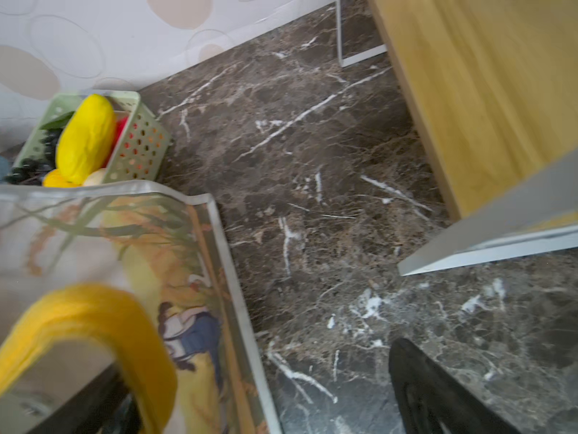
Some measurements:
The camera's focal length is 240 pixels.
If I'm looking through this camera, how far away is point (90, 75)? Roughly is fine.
442mm
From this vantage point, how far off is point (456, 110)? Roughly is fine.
135mm
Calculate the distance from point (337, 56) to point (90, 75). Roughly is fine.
464mm
